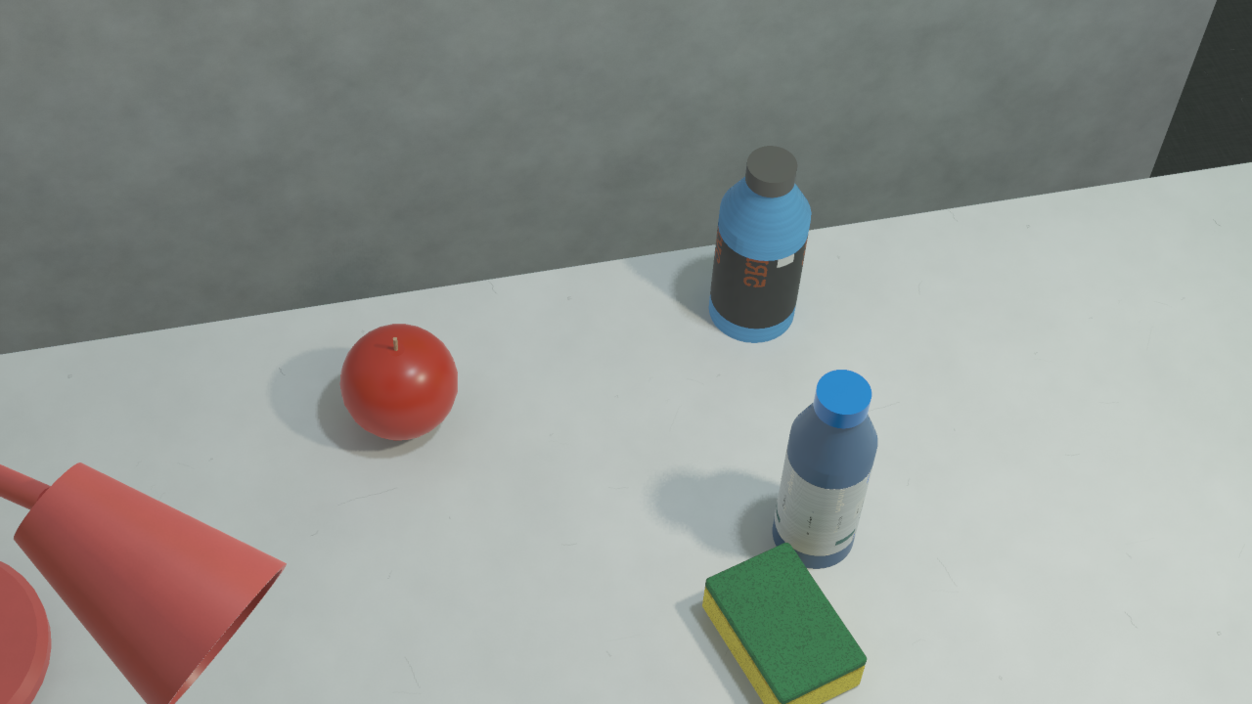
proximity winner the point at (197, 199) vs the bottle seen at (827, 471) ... the bottle seen at (827, 471)
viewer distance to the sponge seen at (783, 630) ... 1.054m
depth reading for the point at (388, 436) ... 1.132m
